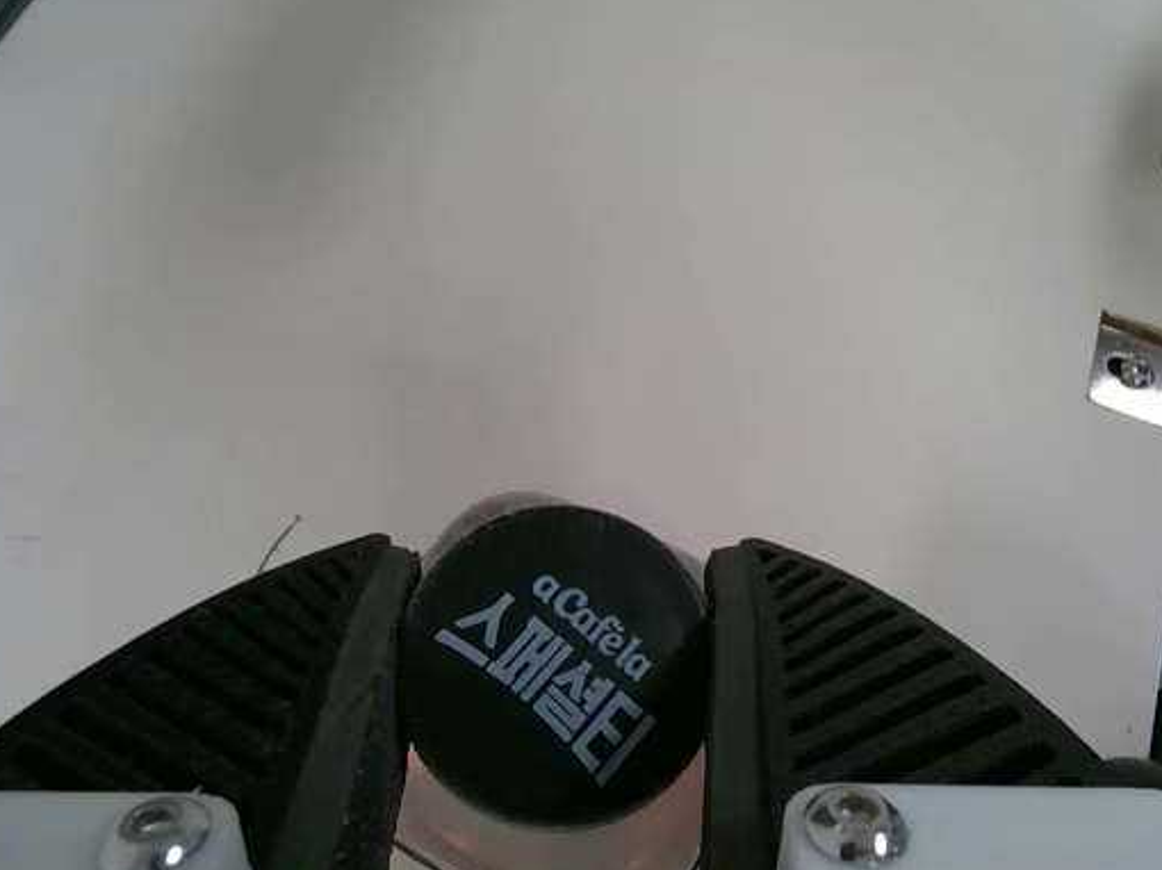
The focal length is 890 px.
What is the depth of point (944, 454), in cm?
30.4
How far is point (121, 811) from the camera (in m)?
0.068
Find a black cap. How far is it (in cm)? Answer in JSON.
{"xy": [557, 643], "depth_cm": 10.7}
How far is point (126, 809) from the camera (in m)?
0.068
